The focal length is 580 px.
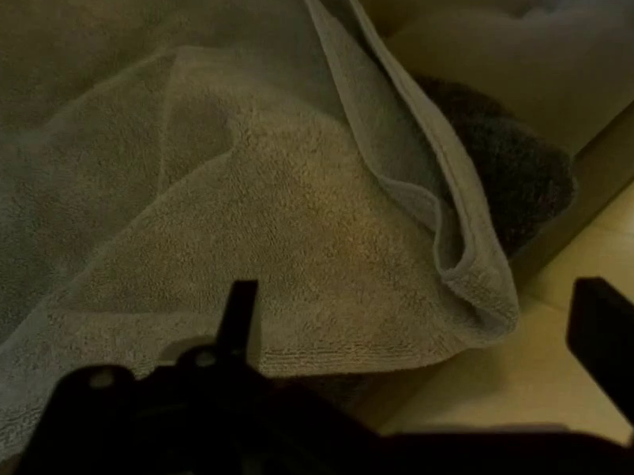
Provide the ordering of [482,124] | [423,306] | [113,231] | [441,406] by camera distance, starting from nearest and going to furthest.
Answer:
[423,306] → [482,124] → [113,231] → [441,406]

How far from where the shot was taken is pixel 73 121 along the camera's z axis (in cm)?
44.7

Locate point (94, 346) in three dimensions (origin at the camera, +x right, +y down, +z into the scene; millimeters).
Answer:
(-118, 58, 305)

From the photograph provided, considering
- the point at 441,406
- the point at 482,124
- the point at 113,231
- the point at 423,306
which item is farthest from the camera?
the point at 441,406

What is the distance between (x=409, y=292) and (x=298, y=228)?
0.071 m

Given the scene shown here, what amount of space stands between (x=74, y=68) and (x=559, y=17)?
393 mm

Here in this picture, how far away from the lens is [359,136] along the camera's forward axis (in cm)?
33.7

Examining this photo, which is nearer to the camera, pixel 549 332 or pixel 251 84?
pixel 251 84

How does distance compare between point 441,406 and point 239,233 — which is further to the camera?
point 441,406

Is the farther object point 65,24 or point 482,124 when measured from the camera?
point 65,24

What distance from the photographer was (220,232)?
334 millimetres

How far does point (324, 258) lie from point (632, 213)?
0.302 metres

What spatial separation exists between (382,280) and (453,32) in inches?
10.84

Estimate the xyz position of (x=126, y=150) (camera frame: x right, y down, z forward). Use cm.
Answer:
(-14.0, -6.4, 42.3)

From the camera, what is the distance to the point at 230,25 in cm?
46.8

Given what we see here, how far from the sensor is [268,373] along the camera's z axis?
290 millimetres

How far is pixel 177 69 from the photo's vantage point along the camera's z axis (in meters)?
0.428

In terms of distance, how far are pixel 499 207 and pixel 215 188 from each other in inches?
6.74

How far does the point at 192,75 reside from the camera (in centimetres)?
40.2

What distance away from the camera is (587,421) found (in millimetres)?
397

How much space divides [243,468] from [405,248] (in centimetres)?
22.9

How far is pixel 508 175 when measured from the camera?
1.142 ft

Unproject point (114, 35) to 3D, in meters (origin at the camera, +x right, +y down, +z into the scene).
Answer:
(-0.169, -0.168, 0.478)
